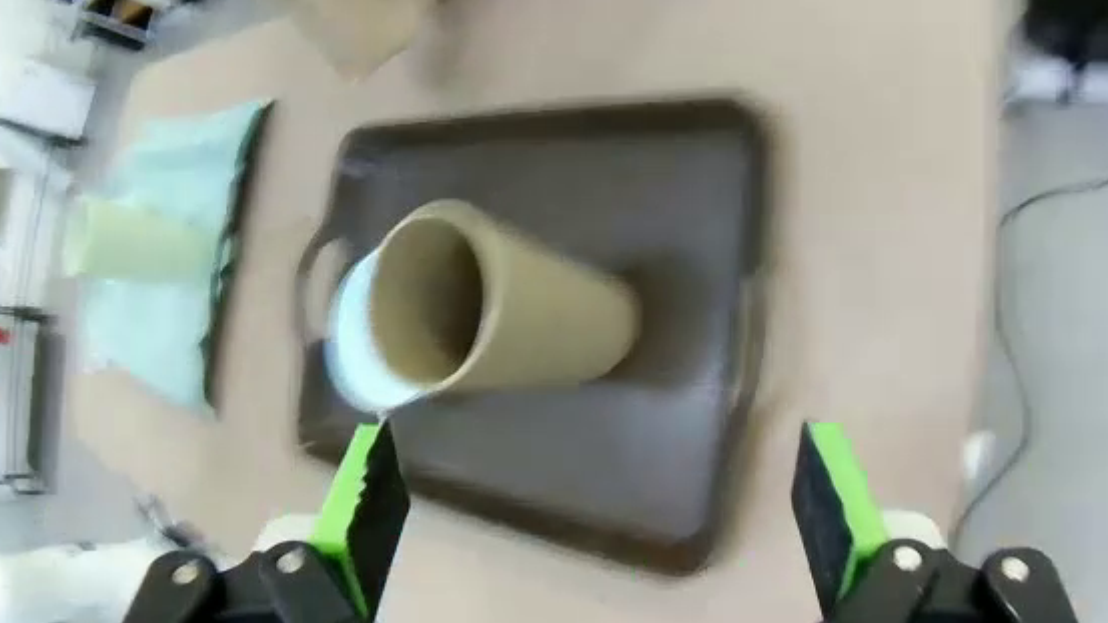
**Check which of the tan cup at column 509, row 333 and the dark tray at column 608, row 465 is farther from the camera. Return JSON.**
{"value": "dark tray"}

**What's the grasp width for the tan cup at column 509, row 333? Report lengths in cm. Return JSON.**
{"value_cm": 8.4}

